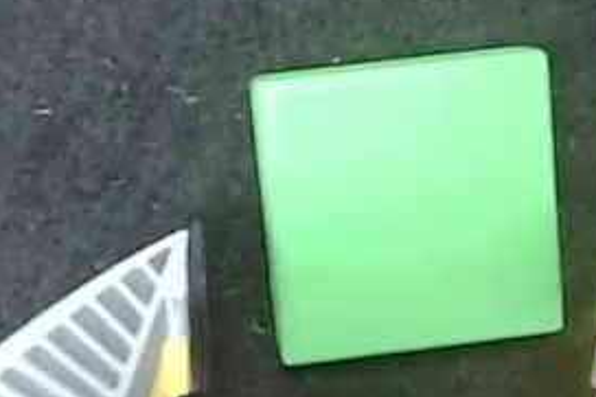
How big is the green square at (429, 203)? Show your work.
Real size ≈ 3.8 cm
Edge pixels: (263, 221), (555, 190)
Size in the image = √((555 − 263)² + (221 − 190)²) = 294 px
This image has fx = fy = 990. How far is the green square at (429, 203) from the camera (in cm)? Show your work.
Distance from the camera = focal length × real size / size in the image = 990 × 3.8 / 294 = 12.8 cm
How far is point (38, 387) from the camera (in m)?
0.10
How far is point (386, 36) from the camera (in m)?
0.14
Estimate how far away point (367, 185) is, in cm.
12.6
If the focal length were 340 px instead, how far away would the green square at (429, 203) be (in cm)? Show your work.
Distance from the camera = focal length × real size / size in the image = 340 × 3.8 / 294 = 4.4 cm
